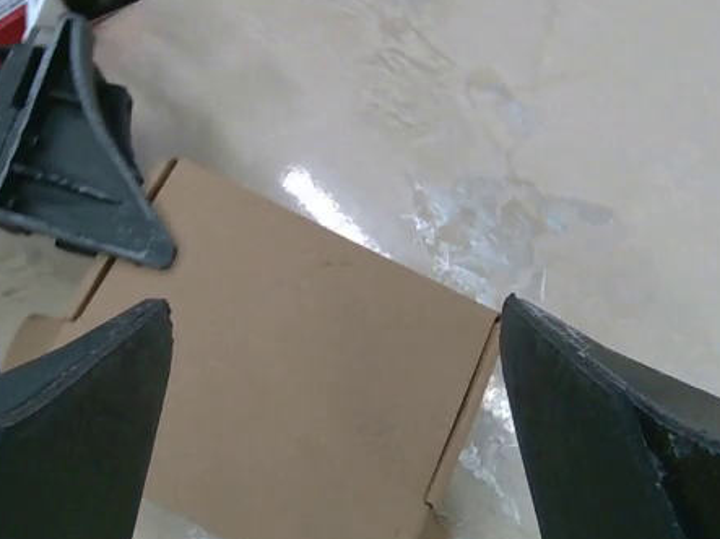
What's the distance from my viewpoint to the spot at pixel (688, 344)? 0.347 m
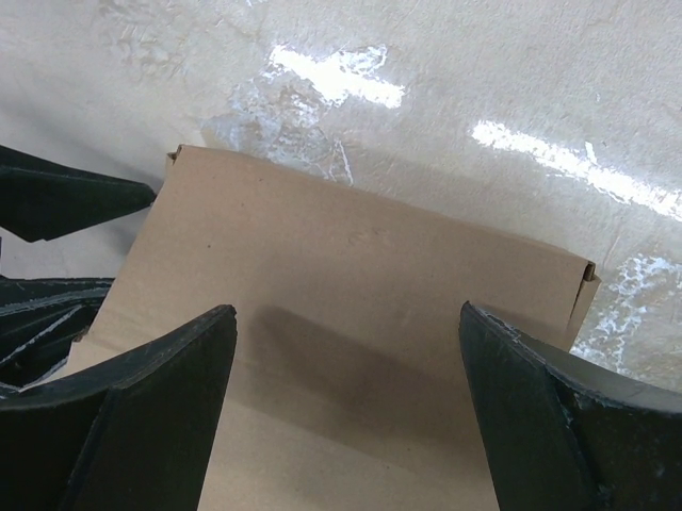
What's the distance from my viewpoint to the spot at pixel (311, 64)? 0.216 m
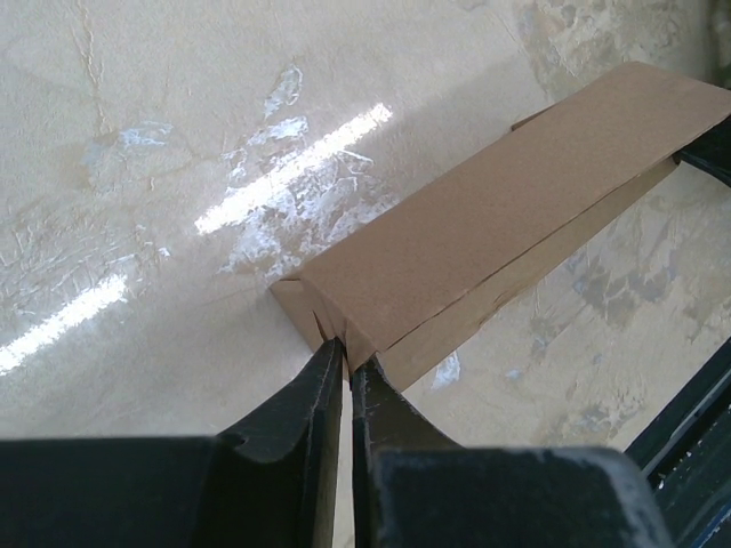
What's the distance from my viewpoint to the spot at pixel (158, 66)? 0.219 m
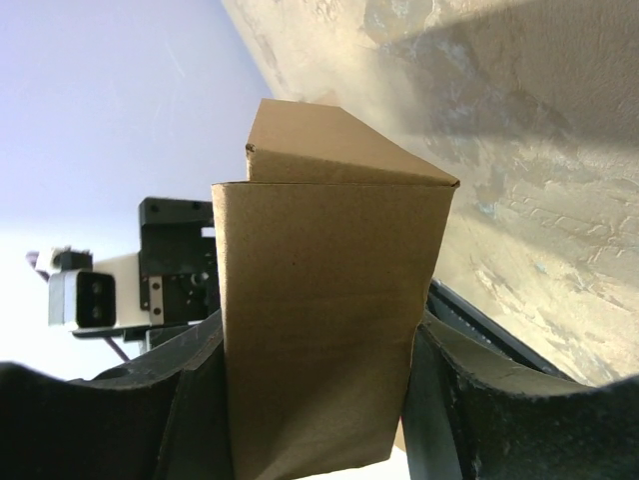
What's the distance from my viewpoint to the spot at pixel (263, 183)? 0.082 m
